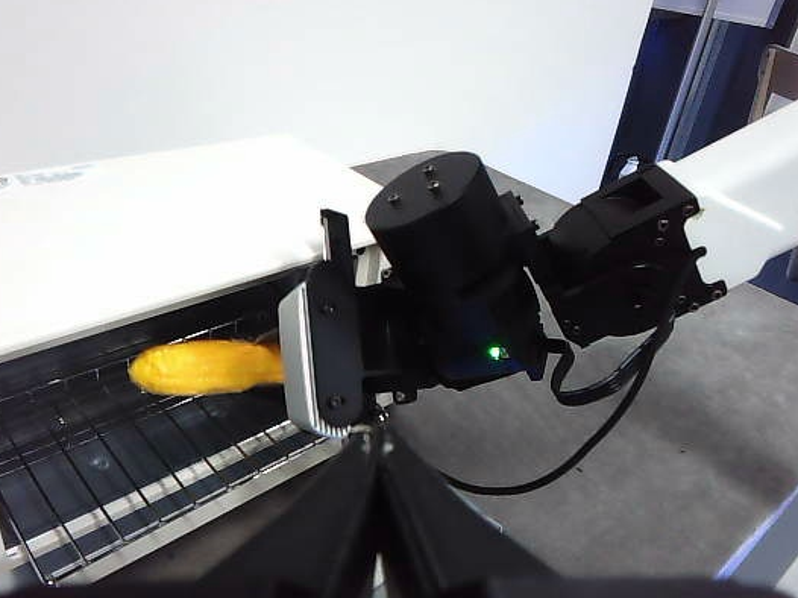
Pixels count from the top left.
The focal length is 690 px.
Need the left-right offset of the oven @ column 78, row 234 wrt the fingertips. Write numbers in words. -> eighteen centimetres left
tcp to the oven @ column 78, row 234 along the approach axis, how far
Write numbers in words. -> thirty centimetres
